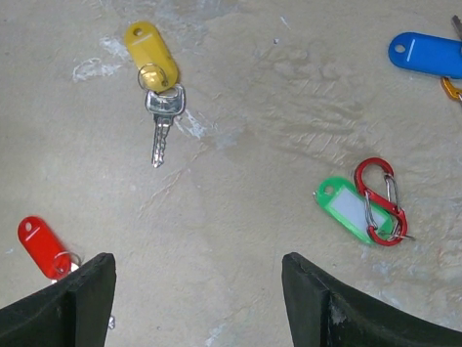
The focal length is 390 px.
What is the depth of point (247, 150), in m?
0.237
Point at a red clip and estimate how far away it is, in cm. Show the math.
Pixel: (399, 234)
Edges: (370, 159), (392, 245)
Apparent span = sqrt((392 - 370)**2 + (245 - 159)**2) = 89 px
True span ~ 5.1 cm
Depth = focal length * true span / apparent span = 390 * 5.1 / 89 = 22.3 cm
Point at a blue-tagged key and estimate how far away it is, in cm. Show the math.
Pixel: (414, 51)
Edges: (431, 73), (438, 38)
Apparent span = sqrt((438 - 431)**2 + (73 - 38)**2) = 36 px
True span ~ 2.0 cm
Depth = focal length * true span / apparent span = 390 * 2.0 / 36 = 21.7 cm
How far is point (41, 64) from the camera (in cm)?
25.8
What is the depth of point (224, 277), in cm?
24.1
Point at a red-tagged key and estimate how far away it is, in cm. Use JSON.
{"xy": [36, 237], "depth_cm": 25.8}
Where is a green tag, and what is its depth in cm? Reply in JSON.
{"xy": [338, 197], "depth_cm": 22.5}
